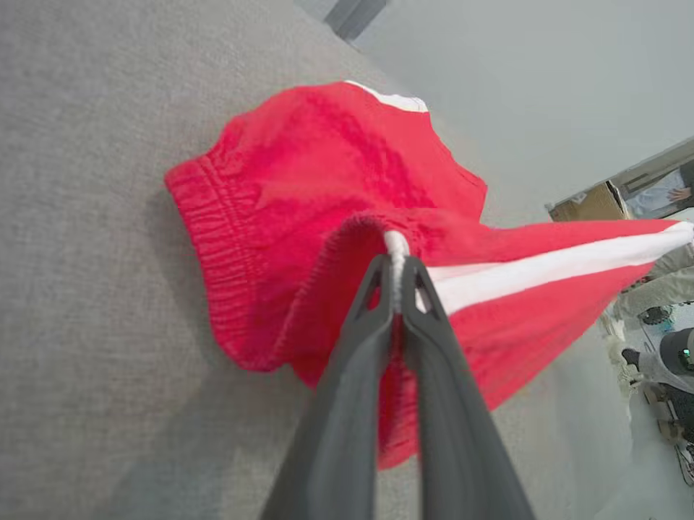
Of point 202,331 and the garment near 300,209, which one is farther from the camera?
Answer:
I think the garment near 300,209.
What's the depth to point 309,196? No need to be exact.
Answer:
17 centimetres from the camera.
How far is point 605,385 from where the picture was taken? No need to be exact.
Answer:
Looks like 45 centimetres.
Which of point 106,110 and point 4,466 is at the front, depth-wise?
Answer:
Point 4,466 is closer to the camera.
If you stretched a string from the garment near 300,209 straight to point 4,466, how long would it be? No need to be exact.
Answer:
approx 12 centimetres
